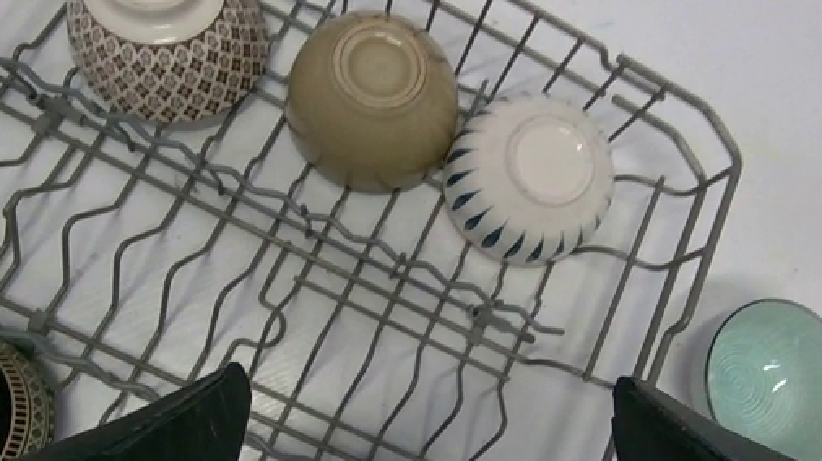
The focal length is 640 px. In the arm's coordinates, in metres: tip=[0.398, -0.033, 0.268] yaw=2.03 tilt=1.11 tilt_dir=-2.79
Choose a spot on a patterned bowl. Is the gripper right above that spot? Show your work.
Patterned bowl: pixel (166, 25)
Spot straight below the gripper: (355, 428)
Error right in the image: about -0.118 m
Error up in the image: about 0.211 m
Image right, in the arm's axes = (cos(yaw), sin(yaw)) = (cos(2.03), sin(2.03)) = (-0.443, 0.896)
Image up, in the arm's axes = (-sin(yaw), cos(yaw)) = (-0.896, -0.443)
Move = error right * image right + error up * image up = -0.118 * (-0.443, 0.896) + 0.211 * (-0.896, -0.443) = (-0.137, -0.199) m
Goal = tip + move = (0.398, -0.033) + (-0.137, -0.199) = (0.261, -0.232) m
Length of the move = sqrt((-0.137)^2 + (-0.199)^2) = 0.242 m
Lined up (within 0.02 m)? 0.242 >= 0.02, so no
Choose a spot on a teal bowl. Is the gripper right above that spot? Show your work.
Teal bowl: pixel (778, 374)
Spot straight below the gripper: (355, 428)
Error right in the image: about 0.298 m
Error up in the image: about 0.045 m
Image right, in the arm's axes = (cos(yaw), sin(yaw)) = (cos(2.03), sin(2.03)) = (-0.443, 0.896)
Image up, in the arm's axes = (-sin(yaw), cos(yaw)) = (-0.896, -0.443)
Move = error right * image right + error up * image up = 0.298 * (-0.443, 0.896) + 0.045 * (-0.896, -0.443) = (-0.172, 0.247) m
Goal = tip + move = (0.398, -0.033) + (-0.172, 0.247) = (0.226, 0.214) m
Length of the move = sqrt((-0.172)^2 + 0.247^2) = 0.301 m
Lined up (within 0.02 m)? 0.301 >= 0.02, so no
